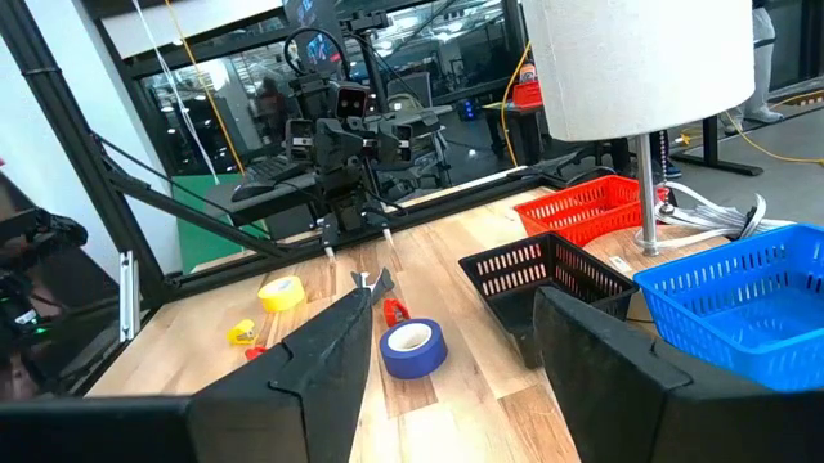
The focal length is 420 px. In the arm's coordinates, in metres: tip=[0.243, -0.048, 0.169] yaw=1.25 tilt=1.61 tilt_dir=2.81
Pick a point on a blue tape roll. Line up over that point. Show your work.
Blue tape roll: pixel (413, 346)
Spot straight below the gripper: below the picture
Offset right in the picture: about -0.059 m
Offset up in the picture: about 0.238 m
Picture right, in the arm's axes = (cos(yaw), sin(yaw)) = (cos(1.25), sin(1.25)) = (0.315, 0.949)
Picture up, in the arm's axes = (-sin(yaw), cos(yaw)) = (-0.949, 0.315)
Move = offset right * picture right + offset up * picture up = -0.059 * (0.315, 0.949) + 0.238 * (-0.949, 0.315) = (-0.244, 0.019) m
New position = tip + move = (0.243, -0.048) + (-0.244, 0.019) = (-0.001, -0.029) m
Distance to move = sqrt((-0.244)^2 + 0.019^2) = 0.245 m
Lined up before the move (within 0.02 m)? 0.245 >= 0.02, so no
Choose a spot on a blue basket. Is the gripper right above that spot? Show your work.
Blue basket: pixel (734, 296)
Spot straight below the gripper: below the picture
Offset right in the picture: about 0.214 m
Offset up in the picture: about 0.209 m
Picture right, in the arm's axes = (cos(yaw), sin(yaw)) = (cos(1.25), sin(1.25)) = (0.315, 0.949)
Picture up, in the arm's axes = (-sin(yaw), cos(yaw)) = (-0.949, 0.315)
Move = offset right * picture right + offset up * picture up = 0.214 * (0.315, 0.949) + 0.209 * (-0.949, 0.315) = (-0.131, 0.269) m
New position = tip + move = (0.243, -0.048) + (-0.131, 0.269) = (0.112, 0.221) m
Distance to move = sqrt((-0.131)^2 + 0.269^2) = 0.299 m
Lined up (within 0.02 m)? 0.299 >= 0.02, so no
